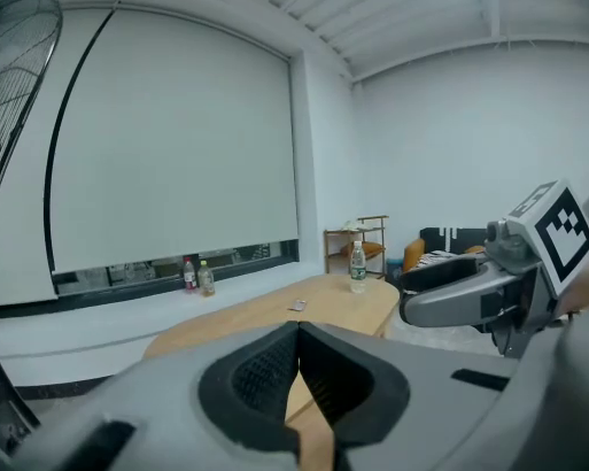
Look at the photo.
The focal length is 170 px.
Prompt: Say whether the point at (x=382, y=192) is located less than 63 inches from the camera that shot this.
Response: no

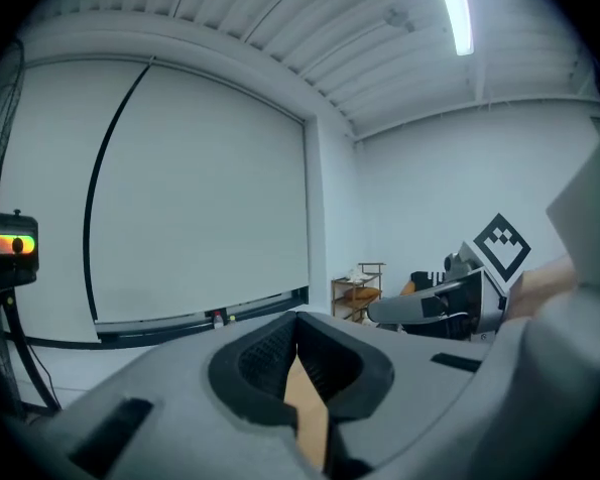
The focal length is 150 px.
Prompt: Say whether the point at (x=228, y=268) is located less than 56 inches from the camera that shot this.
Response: yes

